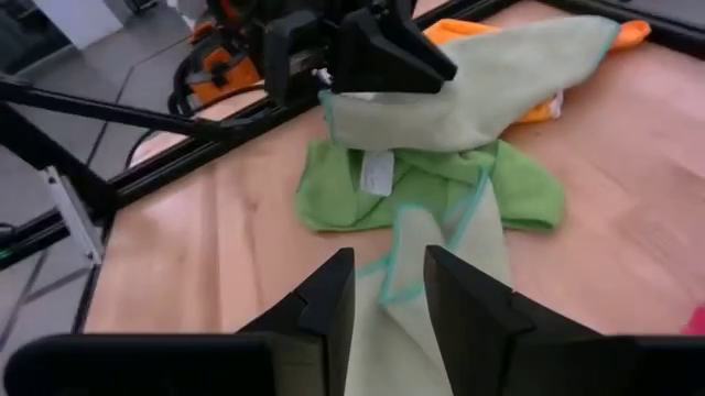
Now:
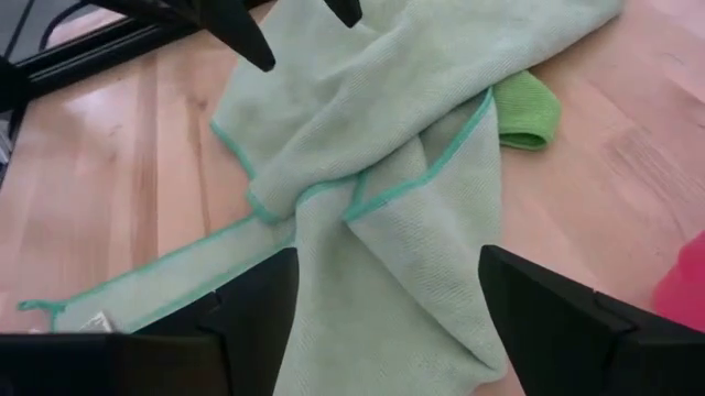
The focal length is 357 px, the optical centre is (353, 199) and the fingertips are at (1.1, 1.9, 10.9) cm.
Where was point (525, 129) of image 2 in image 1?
[531, 213]
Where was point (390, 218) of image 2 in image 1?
[423, 307]
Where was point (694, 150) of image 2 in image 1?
[701, 224]
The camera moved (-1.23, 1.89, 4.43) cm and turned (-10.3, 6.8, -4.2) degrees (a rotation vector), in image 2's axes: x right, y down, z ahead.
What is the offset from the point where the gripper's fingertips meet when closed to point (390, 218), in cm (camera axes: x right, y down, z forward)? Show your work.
Match in image 1: (423, 307)
Lens distortion: small
Corrected for the turn = (423, 307) rotated by (10.3, -6.8, 4.2) degrees = (373, 242)
Parallax in y = 242 - 218 = 24 px
Pixels from centre = 242 - 199 = 43 px
Depth = (focal length * move down - pixels from centre * move ahead) / parallax = (357 * 1.89 - 43 * 4.43) / 24 = (674.73 - 190.49) / 24 = 484.24 / 24 = 20.2 cm
Right of the camera = (x - centre x) * depth / focal length = (390 - 353) * 20.2 / 357 = 2.1 cm
Down from the camera = (y - centre y) * depth / focal length = (218 - 199) * 20.2 / 357 = 1.1 cm
Offset = (right, down, depth) - fingertips = (2.1, 1.1, 20.2) - (1.1, 1.9, 10.9) = (1.0, -0.8, 9.3) cm
Between the fingers? no
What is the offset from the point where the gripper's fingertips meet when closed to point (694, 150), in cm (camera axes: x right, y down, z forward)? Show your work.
Match in image 1: (701, 224)
Lens distortion: small
Corrected for the turn = (701, 224) rotated by (10.3, -6.8, 4.2) degrees = (626, 182)
Parallax in x = 626 - 694 = -68 px
Pixels from centre = 626 - 353 = 273 px
Depth = (focal length * move right - pixels from centre * move ahead) / parallax = (357 * (-1.23) - 273 * 4.43) / (-68) = (-439.11 - 1209.39) / (-68) = -1648.5 / (-68) = 24.2 cm
Right of the camera ≈ 23.4 cm
Down from the camera ≈ -3.4 cm
Offset = (right, down, depth) - fingertips = (23.4, -3.4, 24.2) - (1.1, 1.9, 10.9) = (22.3, -5.3, 13.3) cm
Between the fingers? no
